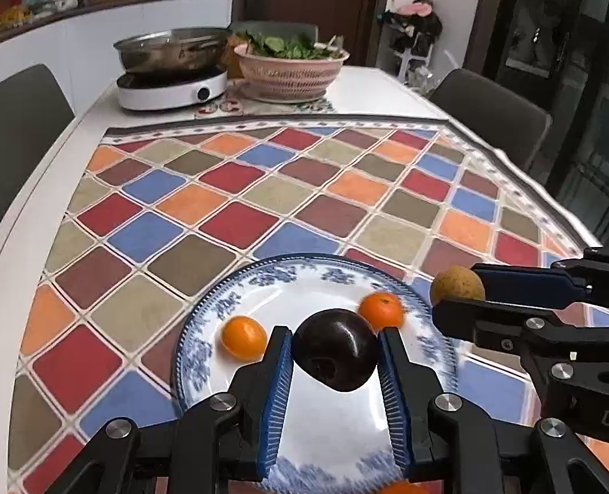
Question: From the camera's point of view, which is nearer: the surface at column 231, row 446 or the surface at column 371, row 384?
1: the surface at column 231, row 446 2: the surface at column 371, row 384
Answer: 1

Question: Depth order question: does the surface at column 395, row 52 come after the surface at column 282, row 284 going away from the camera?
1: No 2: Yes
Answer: 2

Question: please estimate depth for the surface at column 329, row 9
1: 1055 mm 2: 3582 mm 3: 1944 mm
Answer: 3

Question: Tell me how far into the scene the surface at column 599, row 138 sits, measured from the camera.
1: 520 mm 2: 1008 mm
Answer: 2

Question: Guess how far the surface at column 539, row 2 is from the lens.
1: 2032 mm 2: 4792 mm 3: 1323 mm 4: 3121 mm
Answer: 3

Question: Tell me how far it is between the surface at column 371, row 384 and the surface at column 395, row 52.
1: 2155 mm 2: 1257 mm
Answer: 1

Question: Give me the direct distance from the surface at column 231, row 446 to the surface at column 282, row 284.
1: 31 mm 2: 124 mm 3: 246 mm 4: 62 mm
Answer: 3

